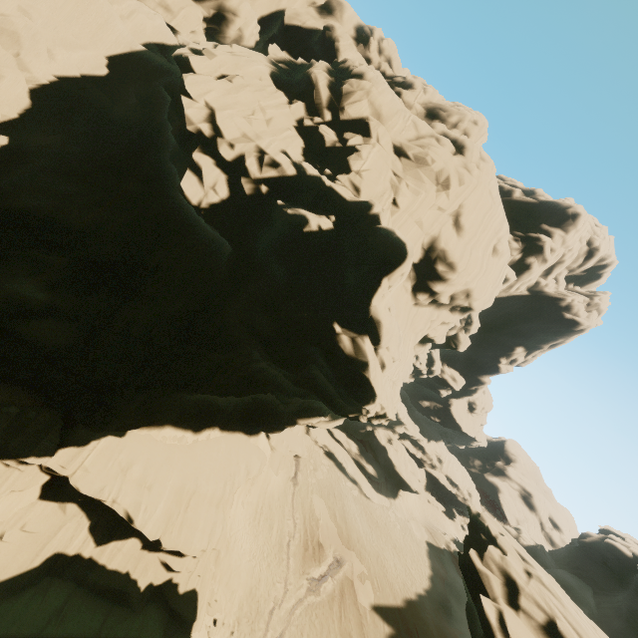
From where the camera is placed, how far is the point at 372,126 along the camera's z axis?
1970cm

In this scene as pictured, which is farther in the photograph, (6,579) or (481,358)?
(481,358)

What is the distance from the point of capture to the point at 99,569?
16.4 metres

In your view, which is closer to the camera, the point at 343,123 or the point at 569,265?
the point at 343,123

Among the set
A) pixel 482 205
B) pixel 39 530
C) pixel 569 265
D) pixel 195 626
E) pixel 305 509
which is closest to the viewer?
pixel 39 530

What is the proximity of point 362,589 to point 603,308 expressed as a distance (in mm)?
47956

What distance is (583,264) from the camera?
143ft

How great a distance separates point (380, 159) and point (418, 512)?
1939 inches

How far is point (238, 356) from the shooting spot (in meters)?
15.9

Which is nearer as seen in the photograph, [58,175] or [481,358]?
[58,175]

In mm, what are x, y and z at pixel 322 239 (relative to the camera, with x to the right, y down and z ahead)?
(136, -3090, 12438)

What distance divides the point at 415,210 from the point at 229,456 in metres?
23.6

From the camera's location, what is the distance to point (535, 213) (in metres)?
38.8

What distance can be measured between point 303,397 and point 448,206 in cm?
1496

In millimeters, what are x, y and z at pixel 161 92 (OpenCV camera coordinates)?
(-8113, -11719, 16484)

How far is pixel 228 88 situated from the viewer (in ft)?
53.0

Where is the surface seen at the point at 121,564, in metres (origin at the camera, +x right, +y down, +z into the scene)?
(-10.58, 13.14, 17.06)

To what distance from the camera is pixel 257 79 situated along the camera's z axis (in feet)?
60.0

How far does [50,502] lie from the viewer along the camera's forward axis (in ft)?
53.4

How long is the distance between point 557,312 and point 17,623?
56.4 m

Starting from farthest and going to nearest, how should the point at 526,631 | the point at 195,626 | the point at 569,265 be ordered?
the point at 569,265
the point at 195,626
the point at 526,631

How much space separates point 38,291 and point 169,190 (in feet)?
24.0

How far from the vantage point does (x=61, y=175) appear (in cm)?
1409
